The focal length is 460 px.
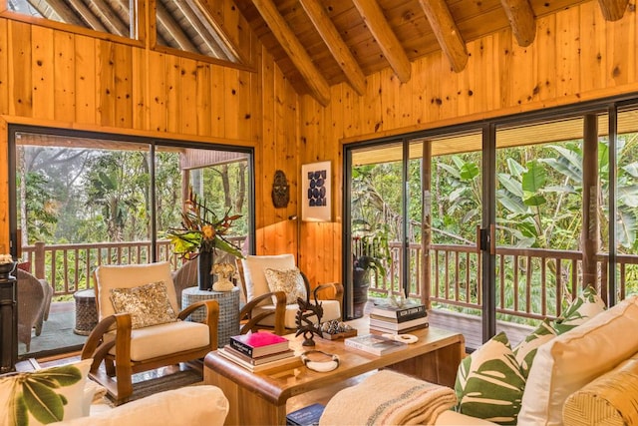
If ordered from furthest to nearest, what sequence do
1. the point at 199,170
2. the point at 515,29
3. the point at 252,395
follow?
the point at 199,170
the point at 515,29
the point at 252,395

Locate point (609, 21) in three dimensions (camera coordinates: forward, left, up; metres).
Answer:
(3.29, -2.10, 1.38)

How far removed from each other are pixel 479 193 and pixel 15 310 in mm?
4157

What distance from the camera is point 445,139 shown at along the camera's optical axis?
448 centimetres

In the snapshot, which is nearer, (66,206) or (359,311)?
(66,206)

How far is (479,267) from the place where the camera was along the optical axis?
4297 mm

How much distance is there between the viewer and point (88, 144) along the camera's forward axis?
452cm

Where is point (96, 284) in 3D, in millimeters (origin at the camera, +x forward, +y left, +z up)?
(3510, 1713, -552)

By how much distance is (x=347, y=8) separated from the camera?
4668 millimetres

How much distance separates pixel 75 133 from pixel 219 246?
1773 mm

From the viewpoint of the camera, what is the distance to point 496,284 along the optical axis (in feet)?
13.7

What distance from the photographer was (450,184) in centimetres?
440

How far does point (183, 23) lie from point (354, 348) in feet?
13.8

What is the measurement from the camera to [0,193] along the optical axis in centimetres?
402

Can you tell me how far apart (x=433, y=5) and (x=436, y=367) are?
9.49 ft

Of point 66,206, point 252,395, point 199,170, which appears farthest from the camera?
point 199,170

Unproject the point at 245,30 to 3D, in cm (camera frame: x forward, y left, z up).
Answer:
(558, 90, 223)

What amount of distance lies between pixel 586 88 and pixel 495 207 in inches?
45.3

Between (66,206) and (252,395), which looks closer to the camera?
(252,395)

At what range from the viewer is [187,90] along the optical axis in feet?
16.7

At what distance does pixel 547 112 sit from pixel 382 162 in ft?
6.11

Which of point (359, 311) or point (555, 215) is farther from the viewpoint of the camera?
point (359, 311)

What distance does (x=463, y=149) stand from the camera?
4.32m
